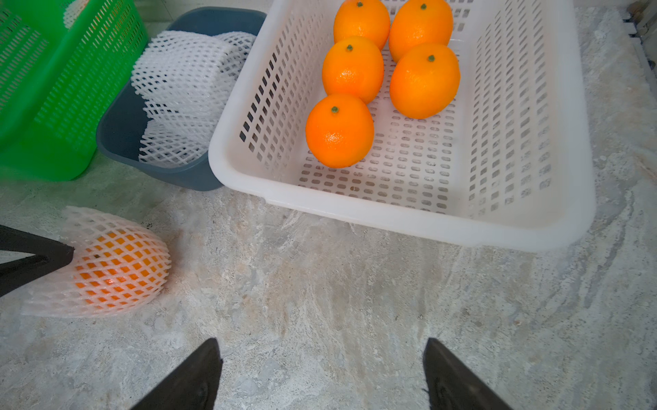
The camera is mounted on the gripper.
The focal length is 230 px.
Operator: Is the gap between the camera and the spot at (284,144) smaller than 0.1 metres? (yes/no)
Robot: No
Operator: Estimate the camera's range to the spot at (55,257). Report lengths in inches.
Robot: About 6.9 inches from the camera.
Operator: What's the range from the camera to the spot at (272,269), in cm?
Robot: Somewhere near 25.8 centimetres.
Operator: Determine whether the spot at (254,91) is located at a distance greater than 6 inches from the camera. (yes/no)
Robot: Yes
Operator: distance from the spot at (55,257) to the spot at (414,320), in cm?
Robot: About 30.5 centimetres.
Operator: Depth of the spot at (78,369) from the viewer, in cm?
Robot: Depth: 24.8 centimetres.
